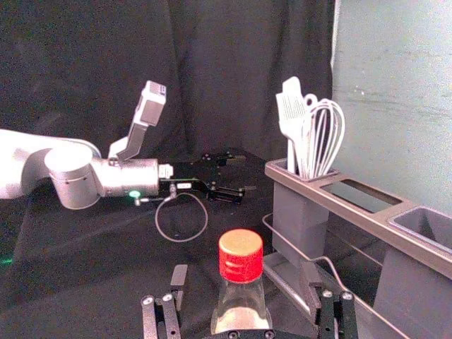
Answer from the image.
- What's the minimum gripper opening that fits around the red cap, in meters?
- 0.028 metres
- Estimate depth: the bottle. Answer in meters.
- 0.183 metres
